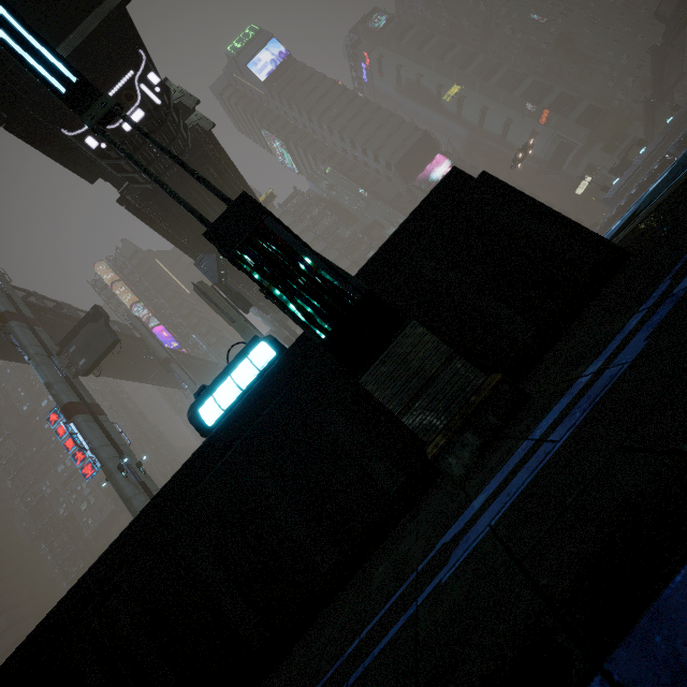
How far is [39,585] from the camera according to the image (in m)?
70.9

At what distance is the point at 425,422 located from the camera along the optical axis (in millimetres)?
2449

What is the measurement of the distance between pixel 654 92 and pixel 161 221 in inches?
2775

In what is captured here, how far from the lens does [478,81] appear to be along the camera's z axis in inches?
2867

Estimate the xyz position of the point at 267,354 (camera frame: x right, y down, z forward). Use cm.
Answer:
(-83, 12, 376)

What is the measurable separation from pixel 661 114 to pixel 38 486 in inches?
4913

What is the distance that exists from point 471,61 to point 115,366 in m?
90.0

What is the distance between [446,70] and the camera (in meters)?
76.2

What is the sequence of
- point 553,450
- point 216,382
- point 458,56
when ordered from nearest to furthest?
point 553,450
point 216,382
point 458,56

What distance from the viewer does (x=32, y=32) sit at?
416 cm

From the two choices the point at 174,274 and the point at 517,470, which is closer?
the point at 517,470

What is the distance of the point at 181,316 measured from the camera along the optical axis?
6738 centimetres

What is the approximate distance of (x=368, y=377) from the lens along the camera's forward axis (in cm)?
261

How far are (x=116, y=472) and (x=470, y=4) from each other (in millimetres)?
112522

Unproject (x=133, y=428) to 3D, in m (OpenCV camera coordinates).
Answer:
(-44.83, 18.23, 73.38)

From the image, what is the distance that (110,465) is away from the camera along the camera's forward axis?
61.3ft

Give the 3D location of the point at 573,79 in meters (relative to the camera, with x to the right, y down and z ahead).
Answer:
(51.15, -58.55, 76.31)

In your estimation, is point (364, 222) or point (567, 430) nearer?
point (567, 430)

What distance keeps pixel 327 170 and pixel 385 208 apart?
1550 centimetres

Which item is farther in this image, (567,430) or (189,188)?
(189,188)

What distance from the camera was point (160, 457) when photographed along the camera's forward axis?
7081cm

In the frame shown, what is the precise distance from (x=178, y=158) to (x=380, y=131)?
2828 inches

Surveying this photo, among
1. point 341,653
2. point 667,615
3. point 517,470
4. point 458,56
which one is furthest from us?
point 458,56
